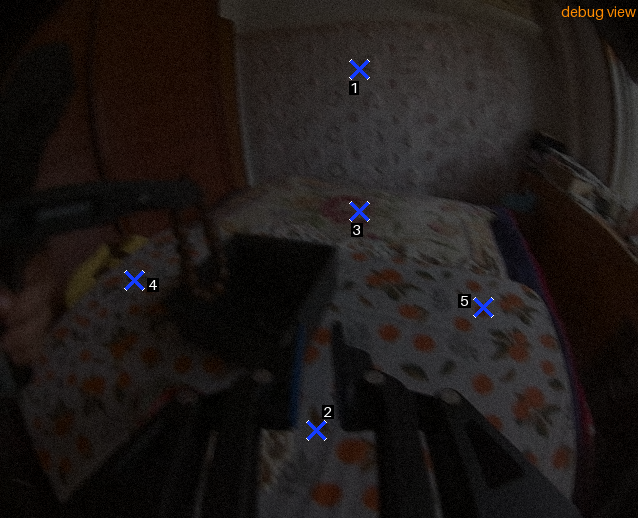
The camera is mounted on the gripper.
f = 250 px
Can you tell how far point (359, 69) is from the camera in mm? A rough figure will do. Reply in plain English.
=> Its depth is about 1426 millimeters.
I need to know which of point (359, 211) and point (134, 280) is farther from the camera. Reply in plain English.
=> Point (359, 211) is further.
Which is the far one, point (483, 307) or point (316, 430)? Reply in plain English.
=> Point (483, 307) is further.
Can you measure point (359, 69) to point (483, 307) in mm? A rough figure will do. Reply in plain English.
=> Roughly 1996 millimeters in a straight line.
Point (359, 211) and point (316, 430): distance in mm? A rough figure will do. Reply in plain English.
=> Roughly 1021 millimeters in a straight line.
